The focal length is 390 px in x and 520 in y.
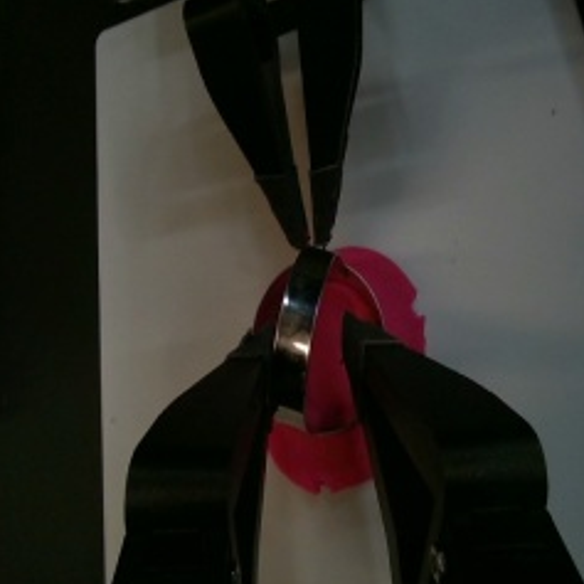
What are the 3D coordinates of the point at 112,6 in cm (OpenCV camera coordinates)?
(-12.7, -15.1, 26.9)

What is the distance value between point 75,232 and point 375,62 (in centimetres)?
19.7

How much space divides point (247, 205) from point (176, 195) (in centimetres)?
4.6

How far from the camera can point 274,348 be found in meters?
0.121

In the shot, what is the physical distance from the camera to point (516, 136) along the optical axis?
0.194 meters

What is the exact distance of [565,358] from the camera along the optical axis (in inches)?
6.68

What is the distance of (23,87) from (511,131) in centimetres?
31.7

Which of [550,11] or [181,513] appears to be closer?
[181,513]

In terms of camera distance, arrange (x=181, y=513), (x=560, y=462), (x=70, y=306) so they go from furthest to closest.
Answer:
(x=70, y=306) → (x=560, y=462) → (x=181, y=513)

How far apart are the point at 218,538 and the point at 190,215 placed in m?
0.174

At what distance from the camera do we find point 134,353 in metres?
0.214

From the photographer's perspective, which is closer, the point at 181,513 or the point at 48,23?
the point at 181,513

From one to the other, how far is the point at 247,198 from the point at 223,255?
28mm

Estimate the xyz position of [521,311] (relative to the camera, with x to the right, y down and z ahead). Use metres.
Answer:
(0.106, 0.007, 0.177)

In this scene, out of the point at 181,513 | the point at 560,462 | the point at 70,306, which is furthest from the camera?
the point at 70,306

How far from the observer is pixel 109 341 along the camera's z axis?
0.218 m

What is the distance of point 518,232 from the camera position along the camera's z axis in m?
0.185

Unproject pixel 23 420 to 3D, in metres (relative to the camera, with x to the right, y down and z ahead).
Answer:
(-0.157, 0.056, 0.221)

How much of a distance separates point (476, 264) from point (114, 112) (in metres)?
0.229

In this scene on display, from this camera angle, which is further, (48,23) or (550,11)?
(48,23)

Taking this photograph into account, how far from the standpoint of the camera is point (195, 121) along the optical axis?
23.5cm

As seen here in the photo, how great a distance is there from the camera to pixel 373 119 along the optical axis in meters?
0.211

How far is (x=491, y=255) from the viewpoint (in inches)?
7.29
